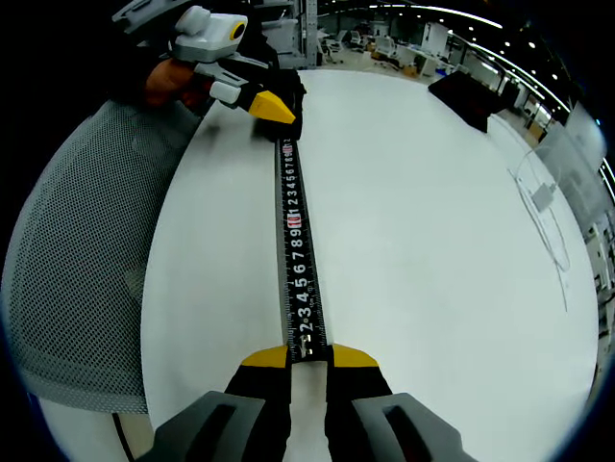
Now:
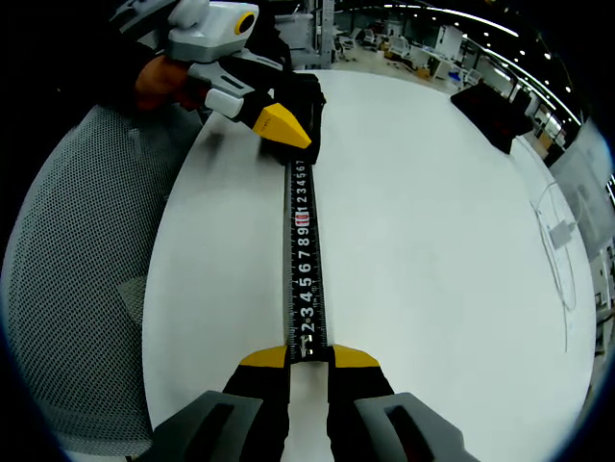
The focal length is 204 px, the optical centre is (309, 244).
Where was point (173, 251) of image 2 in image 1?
[176, 221]
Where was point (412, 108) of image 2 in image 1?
[391, 98]
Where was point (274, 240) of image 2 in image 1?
[264, 203]
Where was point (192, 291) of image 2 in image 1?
[192, 250]
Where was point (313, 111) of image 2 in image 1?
[295, 97]
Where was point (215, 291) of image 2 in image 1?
[212, 248]
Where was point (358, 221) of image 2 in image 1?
[338, 186]
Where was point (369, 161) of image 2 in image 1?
[347, 140]
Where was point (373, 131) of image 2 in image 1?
[352, 118]
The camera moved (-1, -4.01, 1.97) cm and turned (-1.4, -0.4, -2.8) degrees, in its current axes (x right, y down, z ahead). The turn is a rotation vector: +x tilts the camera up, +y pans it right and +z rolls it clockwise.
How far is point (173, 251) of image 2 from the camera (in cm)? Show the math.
Match in image 1: (176, 221)
Lens distortion: too large to triangulate
Depth ≈ 15.2 cm
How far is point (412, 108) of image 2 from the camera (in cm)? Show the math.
Match in image 1: (391, 98)
Lens distortion: too large to triangulate
Depth ≈ 27.7 cm
